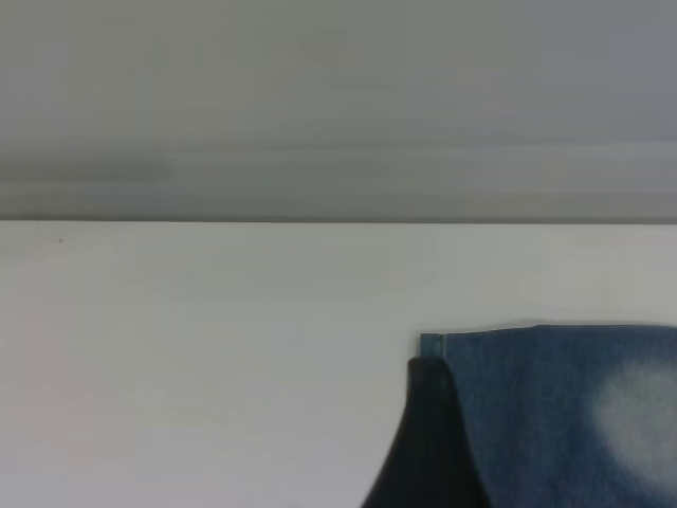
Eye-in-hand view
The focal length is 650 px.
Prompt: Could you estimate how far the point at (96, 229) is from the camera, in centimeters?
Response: 52.2

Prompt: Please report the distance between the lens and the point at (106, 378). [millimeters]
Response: 461

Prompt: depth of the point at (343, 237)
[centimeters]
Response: 52.8

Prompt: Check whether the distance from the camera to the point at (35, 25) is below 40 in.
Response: yes

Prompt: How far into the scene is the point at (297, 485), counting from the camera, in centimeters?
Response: 43.0

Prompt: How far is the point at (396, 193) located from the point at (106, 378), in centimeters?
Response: 28.4

